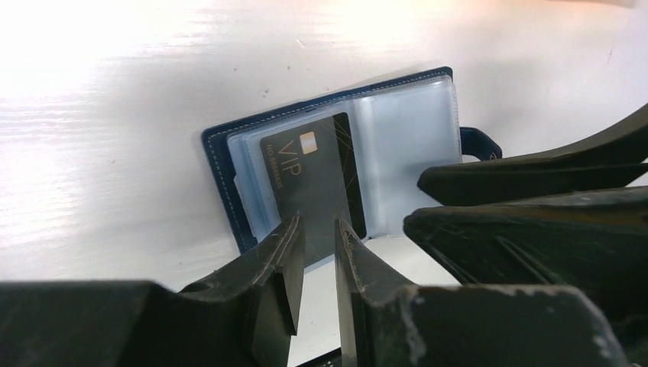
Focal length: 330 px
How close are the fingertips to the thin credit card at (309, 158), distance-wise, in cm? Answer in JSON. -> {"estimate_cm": 4.8}
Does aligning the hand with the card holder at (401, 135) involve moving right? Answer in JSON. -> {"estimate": true}
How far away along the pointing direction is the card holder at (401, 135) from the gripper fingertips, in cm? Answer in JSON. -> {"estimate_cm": 7.4}
